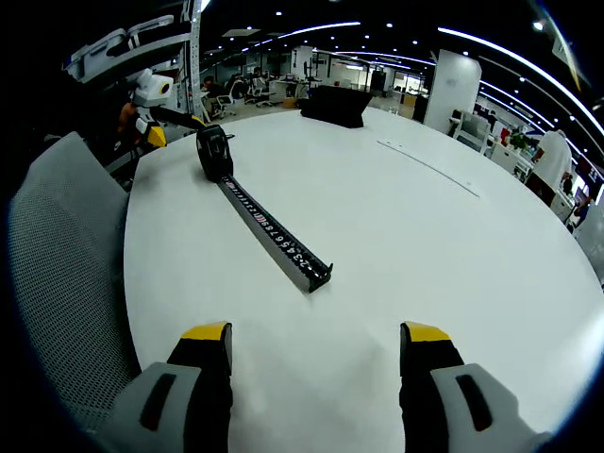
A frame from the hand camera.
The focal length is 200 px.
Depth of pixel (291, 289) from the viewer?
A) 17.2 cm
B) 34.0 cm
A) 17.2 cm
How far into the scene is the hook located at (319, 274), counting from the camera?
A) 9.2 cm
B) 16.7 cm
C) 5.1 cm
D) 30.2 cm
B) 16.7 cm
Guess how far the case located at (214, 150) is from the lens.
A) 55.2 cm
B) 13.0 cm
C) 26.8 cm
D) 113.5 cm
C) 26.8 cm
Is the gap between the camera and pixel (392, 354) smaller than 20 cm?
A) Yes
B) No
A) Yes
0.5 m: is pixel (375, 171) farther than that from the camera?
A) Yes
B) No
B) No
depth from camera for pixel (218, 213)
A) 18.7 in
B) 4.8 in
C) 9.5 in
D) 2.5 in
C) 9.5 in
